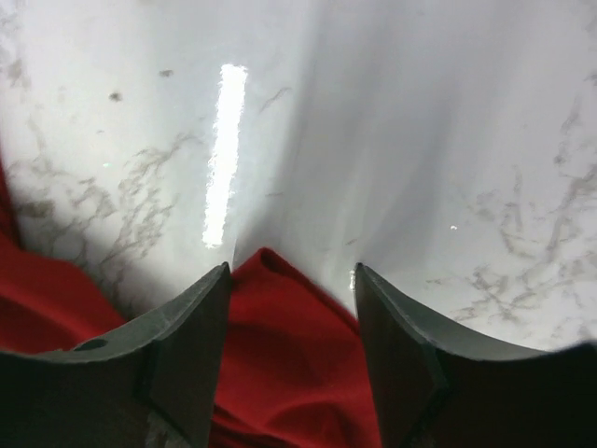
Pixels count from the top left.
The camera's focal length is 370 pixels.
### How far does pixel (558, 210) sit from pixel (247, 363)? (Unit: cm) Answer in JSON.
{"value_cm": 13.4}

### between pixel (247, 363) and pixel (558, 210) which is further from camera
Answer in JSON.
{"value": "pixel (247, 363)"}

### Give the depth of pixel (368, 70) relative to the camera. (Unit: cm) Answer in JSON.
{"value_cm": 12.0}

